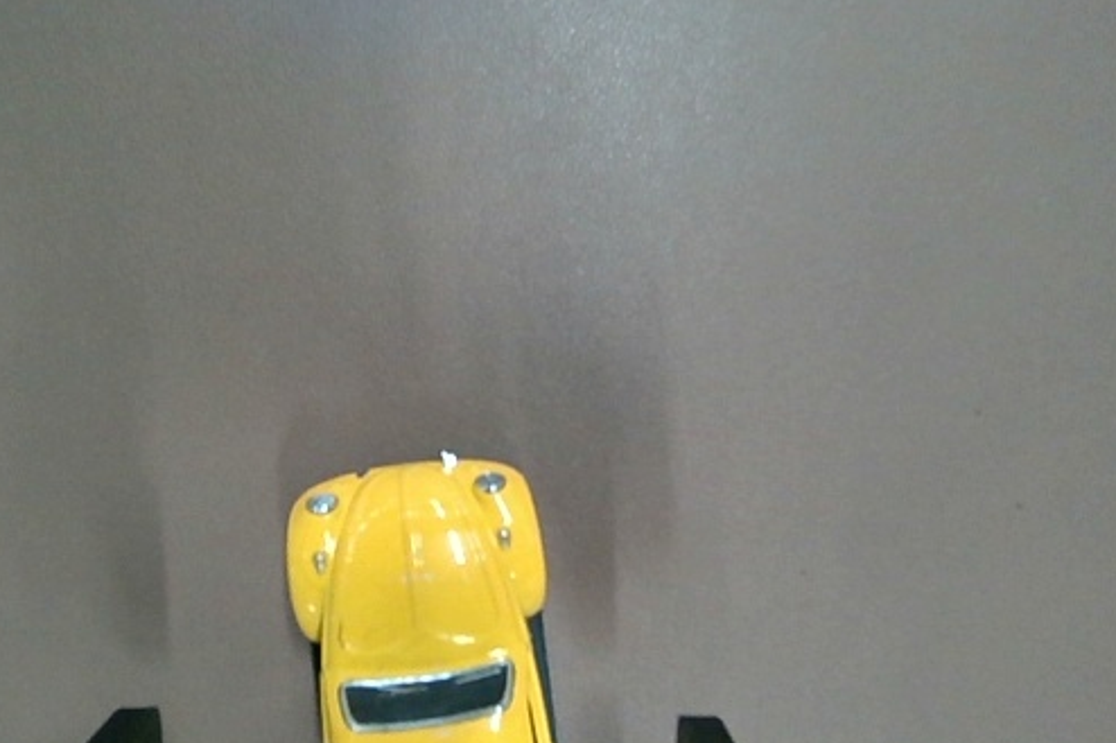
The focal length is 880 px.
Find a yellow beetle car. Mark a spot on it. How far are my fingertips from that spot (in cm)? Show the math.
Where the fingertips would meet: pixel (427, 732), depth ≈ 16.4 cm
Yellow beetle car: pixel (416, 558), depth ≈ 14.7 cm
Ahead = object depth - fingertip depth = 14.7 - 16.4 = -1.7 cm
Right of the fingertips ≈ -0.1 cm
Down from the fingertips ≈ -3.5 cm
Straight-line distance = √(ahead² + right² + down²) = √((-1.7)² + (-0.1)² + (-3.5)²) = 3.9 cm
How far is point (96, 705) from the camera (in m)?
0.17
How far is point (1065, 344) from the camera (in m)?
0.18
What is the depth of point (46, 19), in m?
0.17
